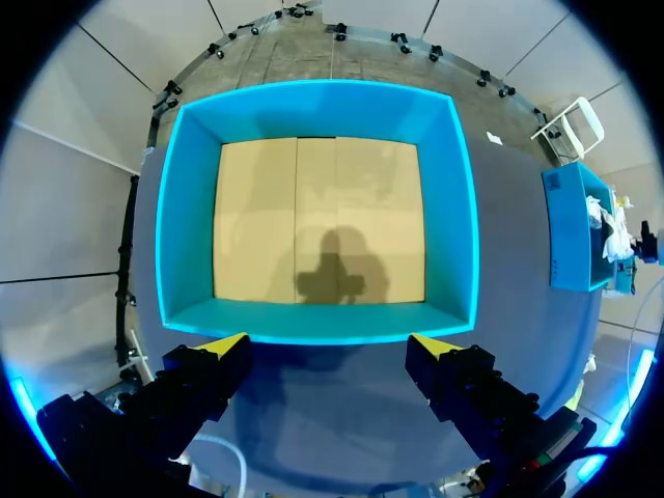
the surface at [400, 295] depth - 34.1 cm
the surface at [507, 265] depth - 34.7 cm
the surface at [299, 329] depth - 22.7 cm
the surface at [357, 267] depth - 34.0 cm
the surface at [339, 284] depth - 34.0 cm
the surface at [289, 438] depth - 34.4 cm
